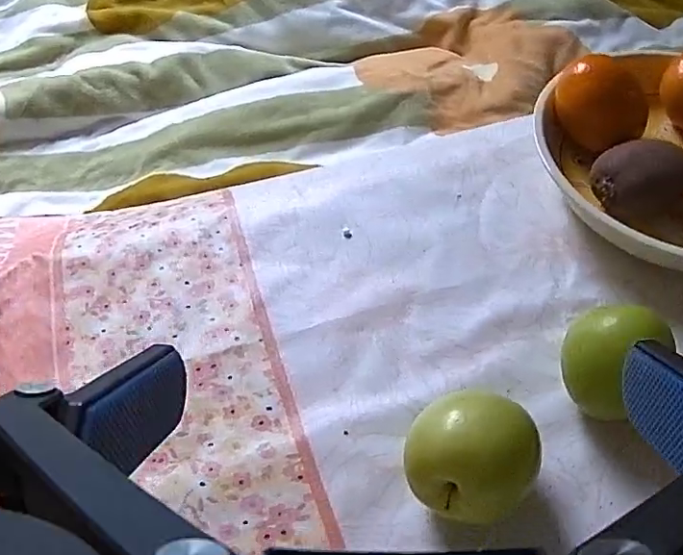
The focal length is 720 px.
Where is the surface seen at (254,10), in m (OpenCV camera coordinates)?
(-0.116, -0.339, 0.873)

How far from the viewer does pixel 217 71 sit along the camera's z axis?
0.824 m

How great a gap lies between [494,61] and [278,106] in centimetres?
26.2

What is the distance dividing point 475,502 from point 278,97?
0.589 meters

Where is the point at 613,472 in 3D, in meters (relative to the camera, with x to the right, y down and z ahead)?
(0.119, 0.090, 0.297)

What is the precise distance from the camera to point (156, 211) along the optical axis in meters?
0.440

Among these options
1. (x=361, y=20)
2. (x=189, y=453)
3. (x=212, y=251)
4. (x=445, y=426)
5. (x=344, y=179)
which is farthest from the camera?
(x=361, y=20)

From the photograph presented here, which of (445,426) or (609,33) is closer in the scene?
(445,426)

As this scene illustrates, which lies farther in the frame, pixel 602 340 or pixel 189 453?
pixel 189 453

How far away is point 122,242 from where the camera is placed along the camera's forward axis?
0.410m

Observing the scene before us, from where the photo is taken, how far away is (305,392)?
340 millimetres

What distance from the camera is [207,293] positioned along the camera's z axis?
0.383m

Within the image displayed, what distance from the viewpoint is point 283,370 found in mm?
348

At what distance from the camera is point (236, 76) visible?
0.821 metres

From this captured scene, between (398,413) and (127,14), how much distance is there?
77.6 cm

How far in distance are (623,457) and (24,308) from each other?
0.322 meters

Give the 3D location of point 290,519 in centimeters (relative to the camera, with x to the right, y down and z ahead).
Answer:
(-2.3, 10.5, 29.8)

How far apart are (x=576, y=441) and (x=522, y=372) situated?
0.045 m

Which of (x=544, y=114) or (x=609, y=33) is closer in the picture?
(x=544, y=114)

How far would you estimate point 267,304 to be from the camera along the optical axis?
37.6 cm

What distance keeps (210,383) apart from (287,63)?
1.877 ft

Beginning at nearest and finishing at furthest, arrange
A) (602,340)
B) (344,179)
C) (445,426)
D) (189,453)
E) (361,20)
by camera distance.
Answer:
1. (445,426)
2. (602,340)
3. (189,453)
4. (344,179)
5. (361,20)

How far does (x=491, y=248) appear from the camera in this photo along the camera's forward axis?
39.0 centimetres
